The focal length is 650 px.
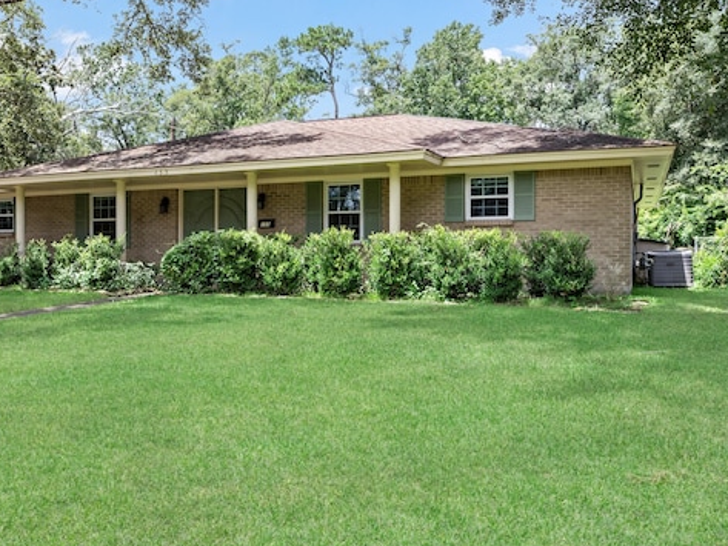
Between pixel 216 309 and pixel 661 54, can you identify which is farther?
pixel 661 54

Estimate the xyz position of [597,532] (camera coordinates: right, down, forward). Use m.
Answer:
(0.91, 1.02, 2.61)

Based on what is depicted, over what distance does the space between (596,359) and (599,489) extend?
3.20 meters

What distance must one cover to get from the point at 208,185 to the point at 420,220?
17.9 ft

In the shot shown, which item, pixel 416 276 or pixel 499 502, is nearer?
pixel 499 502

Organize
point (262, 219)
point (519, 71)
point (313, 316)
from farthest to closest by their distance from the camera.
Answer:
point (519, 71)
point (262, 219)
point (313, 316)

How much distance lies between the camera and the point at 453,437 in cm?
372

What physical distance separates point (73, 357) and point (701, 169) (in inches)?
976

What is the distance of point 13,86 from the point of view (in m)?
18.6

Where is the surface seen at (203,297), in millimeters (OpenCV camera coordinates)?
(-2946, 454, 11813)

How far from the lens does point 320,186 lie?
14.9 meters

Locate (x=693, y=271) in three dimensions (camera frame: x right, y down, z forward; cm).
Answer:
(815, -3, 1676)

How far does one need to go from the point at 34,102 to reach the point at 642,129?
24074mm

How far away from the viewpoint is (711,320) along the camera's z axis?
28.9 ft

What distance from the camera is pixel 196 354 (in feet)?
20.1

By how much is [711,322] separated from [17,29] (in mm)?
18243

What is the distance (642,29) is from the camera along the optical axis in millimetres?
12171

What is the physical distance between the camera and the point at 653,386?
498cm

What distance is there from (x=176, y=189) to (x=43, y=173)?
10.6 feet

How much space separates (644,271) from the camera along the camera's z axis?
17.2m

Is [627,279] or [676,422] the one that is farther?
[627,279]

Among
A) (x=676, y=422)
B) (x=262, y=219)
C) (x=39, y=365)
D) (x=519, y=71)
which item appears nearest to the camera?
(x=676, y=422)

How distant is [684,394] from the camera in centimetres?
476
